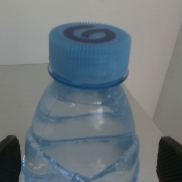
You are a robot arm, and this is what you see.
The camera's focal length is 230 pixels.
Query: what is distance of the blue cap @ (88,50) to the camera
Result: 399 mm
Query: Taking pixel (81,170) as the reference, how far behind it is pixel (37,101) in depth?
Result: 87 mm
Query: From this vantage point, how far off is pixel (104,63)?
Result: 414 mm
Query: 300 mm: is pixel (6,46) farther than that from the camera?
Result: yes
Query: Is pixel (176,160) or is pixel (163,18) the farther one from the camera?
Result: pixel (163,18)
